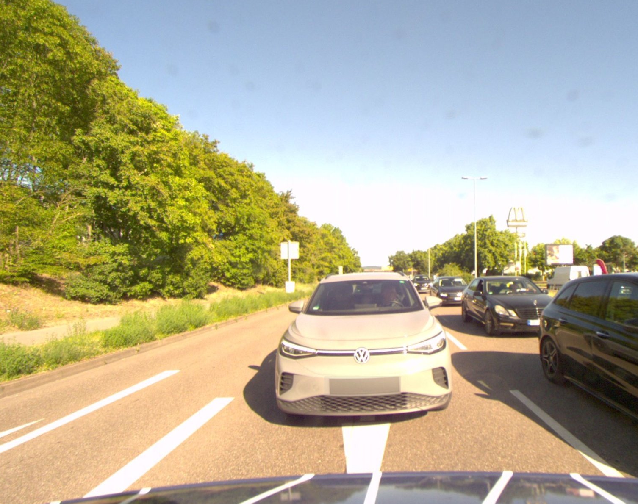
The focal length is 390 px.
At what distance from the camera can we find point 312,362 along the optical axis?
12.0 ft

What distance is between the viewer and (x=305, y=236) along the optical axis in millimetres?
45441

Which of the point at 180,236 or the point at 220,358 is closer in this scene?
the point at 220,358

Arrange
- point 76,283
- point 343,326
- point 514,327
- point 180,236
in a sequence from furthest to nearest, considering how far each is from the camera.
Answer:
1. point 180,236
2. point 76,283
3. point 514,327
4. point 343,326

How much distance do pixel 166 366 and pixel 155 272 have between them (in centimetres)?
1089

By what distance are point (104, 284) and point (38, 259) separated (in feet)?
8.34

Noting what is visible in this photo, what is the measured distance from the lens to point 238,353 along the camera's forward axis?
30.7 ft

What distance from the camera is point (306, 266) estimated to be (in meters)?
57.0

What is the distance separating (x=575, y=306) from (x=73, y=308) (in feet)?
52.5

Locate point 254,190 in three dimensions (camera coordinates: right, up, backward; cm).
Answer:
(-501, 504, -3412)

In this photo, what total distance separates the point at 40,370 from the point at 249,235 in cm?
2299

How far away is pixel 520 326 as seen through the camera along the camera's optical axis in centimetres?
806

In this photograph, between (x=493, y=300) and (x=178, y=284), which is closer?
(x=493, y=300)

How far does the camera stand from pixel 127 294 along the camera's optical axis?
17847mm

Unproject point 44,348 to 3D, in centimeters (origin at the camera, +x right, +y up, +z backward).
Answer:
(-596, -217, -949)

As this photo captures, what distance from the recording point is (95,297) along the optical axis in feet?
51.9

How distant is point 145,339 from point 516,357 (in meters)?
8.36

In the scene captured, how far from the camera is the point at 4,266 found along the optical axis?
49.2ft

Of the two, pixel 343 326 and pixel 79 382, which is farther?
pixel 79 382

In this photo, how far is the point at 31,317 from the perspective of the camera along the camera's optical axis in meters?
13.0

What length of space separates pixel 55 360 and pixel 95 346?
2.26 m

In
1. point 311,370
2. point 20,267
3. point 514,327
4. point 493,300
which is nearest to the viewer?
point 311,370

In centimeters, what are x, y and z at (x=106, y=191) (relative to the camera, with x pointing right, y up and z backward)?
(-761, 215, -1585)
